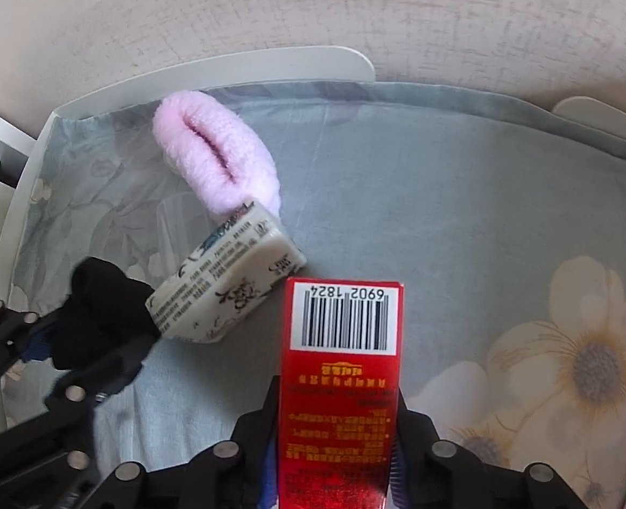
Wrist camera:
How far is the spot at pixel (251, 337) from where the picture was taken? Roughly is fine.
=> 6 inches
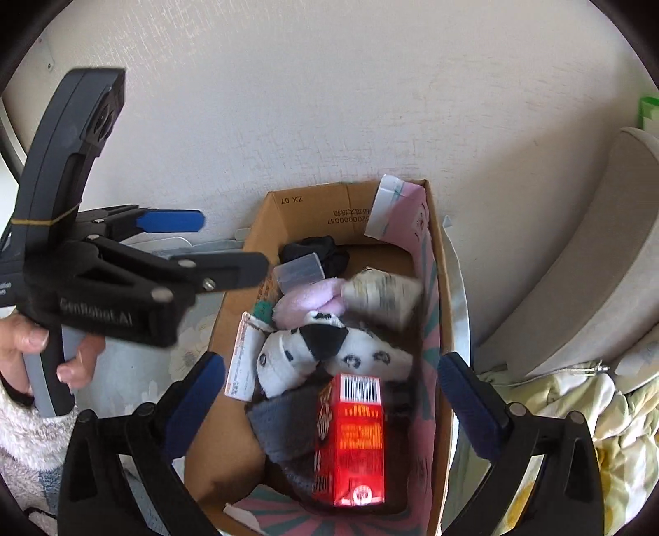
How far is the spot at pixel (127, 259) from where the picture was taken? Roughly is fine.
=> 4 inches
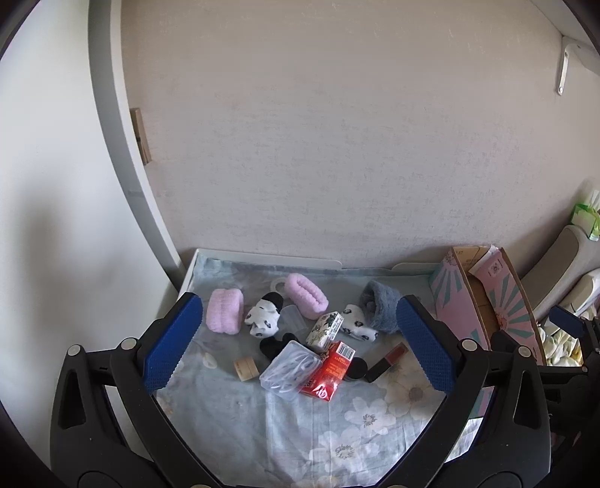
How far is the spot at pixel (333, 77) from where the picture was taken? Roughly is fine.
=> 8 inches
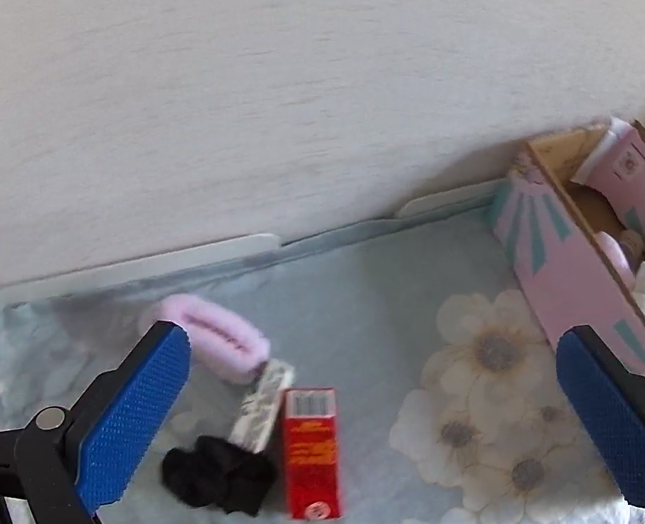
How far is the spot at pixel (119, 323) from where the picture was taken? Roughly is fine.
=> 13 inches
